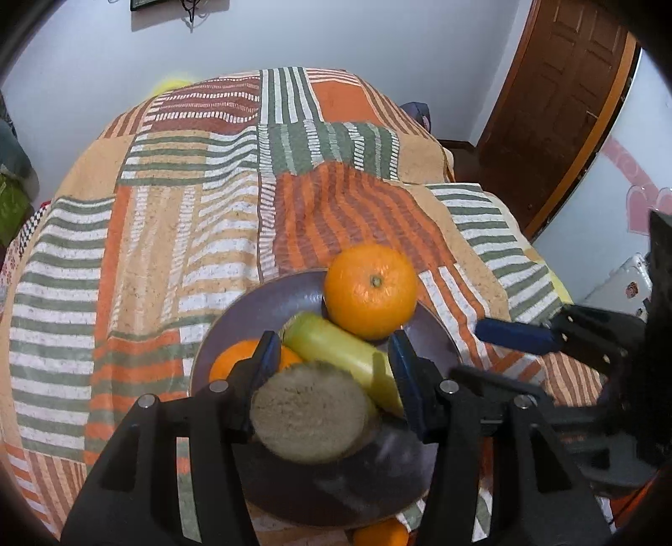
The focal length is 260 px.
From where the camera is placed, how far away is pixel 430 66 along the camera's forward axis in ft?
3.654

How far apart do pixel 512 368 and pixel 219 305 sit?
26.1 centimetres

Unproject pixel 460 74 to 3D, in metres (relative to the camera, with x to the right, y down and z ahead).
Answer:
(0.822, -1.311, 1.208)

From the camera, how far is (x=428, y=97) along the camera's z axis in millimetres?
1321

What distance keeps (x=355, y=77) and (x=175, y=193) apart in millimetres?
508

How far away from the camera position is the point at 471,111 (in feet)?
5.010

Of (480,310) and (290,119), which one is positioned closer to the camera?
(480,310)

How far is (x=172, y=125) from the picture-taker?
27.7 centimetres

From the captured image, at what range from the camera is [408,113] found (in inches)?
46.28

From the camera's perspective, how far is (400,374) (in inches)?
3.79

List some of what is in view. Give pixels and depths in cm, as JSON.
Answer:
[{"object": "big orange", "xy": [372, 292], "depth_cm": 15.9}, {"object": "purple plate", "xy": [433, 340], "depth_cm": 18.7}]

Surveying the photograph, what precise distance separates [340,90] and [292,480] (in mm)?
585

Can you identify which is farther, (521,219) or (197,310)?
(521,219)

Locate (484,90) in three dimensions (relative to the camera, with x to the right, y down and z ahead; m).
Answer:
(1.127, -1.378, 1.375)

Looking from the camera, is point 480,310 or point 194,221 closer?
point 480,310

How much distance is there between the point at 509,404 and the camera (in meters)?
0.064

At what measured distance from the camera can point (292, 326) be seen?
162 millimetres

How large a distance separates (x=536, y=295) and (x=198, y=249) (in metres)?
0.372
